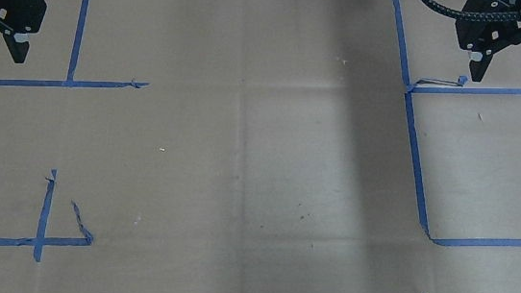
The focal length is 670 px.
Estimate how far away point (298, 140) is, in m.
0.94
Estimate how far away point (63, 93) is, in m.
0.95
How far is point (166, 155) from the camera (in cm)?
90.8
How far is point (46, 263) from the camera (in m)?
0.83
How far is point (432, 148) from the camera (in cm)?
93.8
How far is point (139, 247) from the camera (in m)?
0.84
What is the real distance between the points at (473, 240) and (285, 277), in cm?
24.9
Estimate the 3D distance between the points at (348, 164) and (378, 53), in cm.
20.0
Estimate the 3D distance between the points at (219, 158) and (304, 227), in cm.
15.0
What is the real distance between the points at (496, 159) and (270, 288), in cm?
36.6
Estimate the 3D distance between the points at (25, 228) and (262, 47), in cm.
41.6
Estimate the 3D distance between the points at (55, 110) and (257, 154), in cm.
29.1
